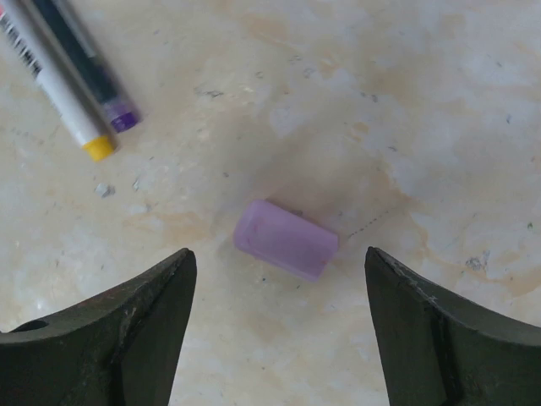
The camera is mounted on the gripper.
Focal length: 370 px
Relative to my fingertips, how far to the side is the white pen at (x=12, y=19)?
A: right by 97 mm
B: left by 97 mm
B: left by 97 mm
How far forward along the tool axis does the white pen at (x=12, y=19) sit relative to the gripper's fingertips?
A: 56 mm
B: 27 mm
A: 56 mm
